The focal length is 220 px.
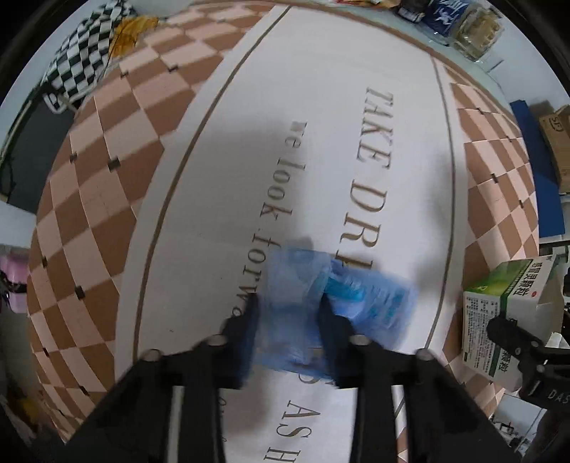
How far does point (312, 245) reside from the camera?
130 millimetres

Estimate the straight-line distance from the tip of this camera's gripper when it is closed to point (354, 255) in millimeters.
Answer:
51

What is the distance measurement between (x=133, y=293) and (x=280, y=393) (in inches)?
4.60

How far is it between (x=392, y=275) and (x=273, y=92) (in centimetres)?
16.2

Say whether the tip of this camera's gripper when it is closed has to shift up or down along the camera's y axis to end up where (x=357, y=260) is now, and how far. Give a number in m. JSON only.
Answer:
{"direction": "up", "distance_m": 0.023}

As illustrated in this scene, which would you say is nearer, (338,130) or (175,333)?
(175,333)

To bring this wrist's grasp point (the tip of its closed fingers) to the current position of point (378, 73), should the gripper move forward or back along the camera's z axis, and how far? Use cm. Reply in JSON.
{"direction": "forward", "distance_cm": 2.4}

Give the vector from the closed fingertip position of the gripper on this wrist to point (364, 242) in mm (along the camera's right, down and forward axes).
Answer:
(51, -34, 2)

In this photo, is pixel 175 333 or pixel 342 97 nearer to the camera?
pixel 175 333

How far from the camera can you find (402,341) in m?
0.127

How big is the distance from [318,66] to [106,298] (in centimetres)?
26.0

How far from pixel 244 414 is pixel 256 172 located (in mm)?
164

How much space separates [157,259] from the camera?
121 millimetres

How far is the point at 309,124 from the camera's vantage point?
0.139 m

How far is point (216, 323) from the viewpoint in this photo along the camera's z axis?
4.73 inches

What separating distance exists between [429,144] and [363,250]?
0.404 feet

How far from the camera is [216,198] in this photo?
12.8 cm

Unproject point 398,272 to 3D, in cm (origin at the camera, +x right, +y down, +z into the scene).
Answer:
(7.7, 2.1, 13.1)

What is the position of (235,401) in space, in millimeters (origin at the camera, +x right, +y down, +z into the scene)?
(-32, 106, 114)

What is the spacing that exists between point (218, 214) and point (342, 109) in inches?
4.87

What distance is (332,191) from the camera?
134 mm

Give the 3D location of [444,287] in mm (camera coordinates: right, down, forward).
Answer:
(125, 36, 133)

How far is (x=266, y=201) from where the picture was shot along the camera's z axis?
0.429ft

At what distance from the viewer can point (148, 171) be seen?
129mm
